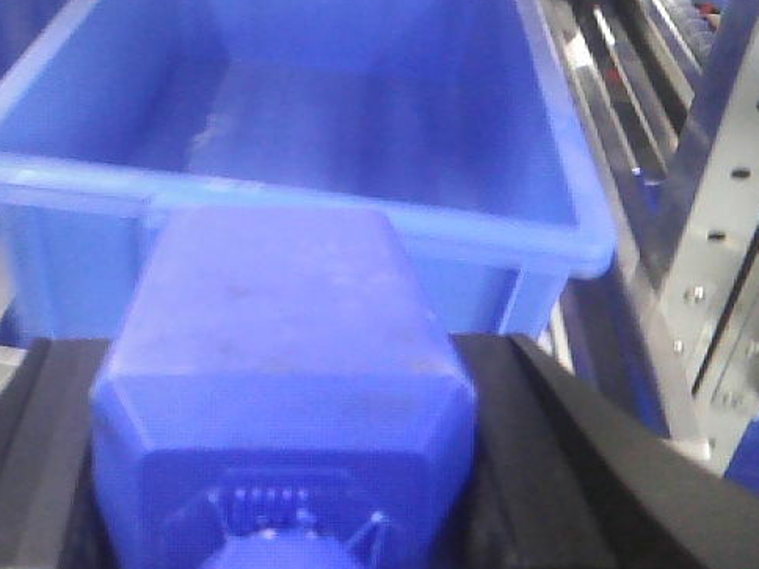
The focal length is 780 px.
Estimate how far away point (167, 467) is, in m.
0.07
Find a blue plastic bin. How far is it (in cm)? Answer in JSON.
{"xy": [273, 55], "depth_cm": 84.6}
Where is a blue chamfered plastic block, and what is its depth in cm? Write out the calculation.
Position in the image: (284, 392)
Endpoints: (93, 394), (474, 394)
Size in pixels = 474 - 93 = 381 px
True size ≈ 3.9 cm
Distance from the camera = focal length · true size / size in pixels = 780 · 3.9 / 381 = 8.0 cm
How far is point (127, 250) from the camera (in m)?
0.44
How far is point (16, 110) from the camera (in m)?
0.46
